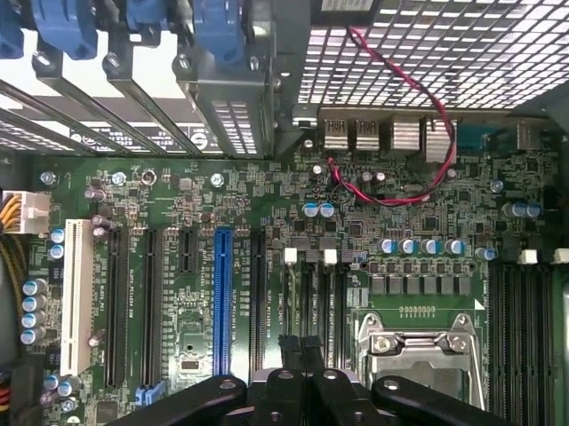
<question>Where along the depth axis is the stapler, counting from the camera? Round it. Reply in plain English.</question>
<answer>No stapler in view, so I can't say.</answer>
<question>Give the range difference of pixel <521, 39> relative to pixel <332, 401>. Roughly is fine. Reply in plain English.</question>
<answer>Relative to the camera, pixel <521, 39> is deeper than pixel <332, 401> by 27 mm.</answer>
<question>How much distance separates the camera from pixel <467, 239>? Roughly is fine. Reply in plain English.</question>
<answer>Pixel <467, 239> has a depth from the camera of 212 mm.</answer>
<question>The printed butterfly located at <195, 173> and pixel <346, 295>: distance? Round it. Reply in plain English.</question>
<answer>I can't see the printed butterfly here.</answer>
<question>Work out how far the silver processor socket is from the camera's viewpoint. Roughly is fine. Reply in plain English.</question>
<answer>In camera coordinates, the silver processor socket has a depth of 203 mm.</answer>
